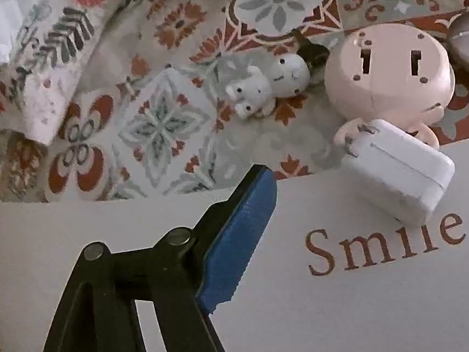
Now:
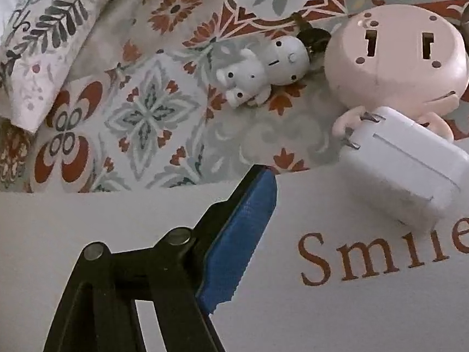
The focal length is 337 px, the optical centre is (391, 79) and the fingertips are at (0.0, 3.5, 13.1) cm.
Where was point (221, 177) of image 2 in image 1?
[233, 183]
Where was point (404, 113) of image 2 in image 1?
[396, 125]
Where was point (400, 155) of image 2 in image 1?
[394, 161]
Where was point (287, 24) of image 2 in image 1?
[287, 39]
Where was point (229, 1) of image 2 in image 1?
[231, 17]
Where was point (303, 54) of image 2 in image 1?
[304, 70]
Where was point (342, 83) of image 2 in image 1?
[341, 97]
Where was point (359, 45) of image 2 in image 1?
[355, 63]
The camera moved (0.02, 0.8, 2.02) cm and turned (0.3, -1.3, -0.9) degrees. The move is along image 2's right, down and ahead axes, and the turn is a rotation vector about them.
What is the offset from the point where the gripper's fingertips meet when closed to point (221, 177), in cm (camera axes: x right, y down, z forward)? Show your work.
In image 1: (233, 183)
Lens distortion: too large to triangulate
Estimated depth: about 14.9 cm
Right of the camera: about -8.6 cm
Down from the camera: about 5.0 cm
Offset = (right, down, depth) - fingertips = (-8.6, 5.0, 14.9) - (0.0, 3.5, 13.1) = (-8.6, 1.5, 1.8) cm
Between the fingers? no
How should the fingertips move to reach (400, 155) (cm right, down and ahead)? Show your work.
In image 1: (394, 161)
Lens distortion: small
With the camera's turn undone = (394, 161) rotated by (-0.3, 1.3, 0.9) degrees = (400, 163)
Shift in y = 163 - 155 = 8 px, too small to triangulate
Estimated depth: about 11.1 cm
Right of the camera = (x - centre x) * depth / focal length = (400 - 391) * 11.1 / 337 = 0.3 cm
Down from the camera = (y - centre y) * depth / focal length = (155 - 79) * 11.1 / 337 = 2.5 cm
Offset = (right, down, depth) - fingertips = (0.3, 2.5, 11.1) - (0.0, 3.5, 13.1) = (0.3, -1.0, -2.0) cm
Between the fingers? maybe
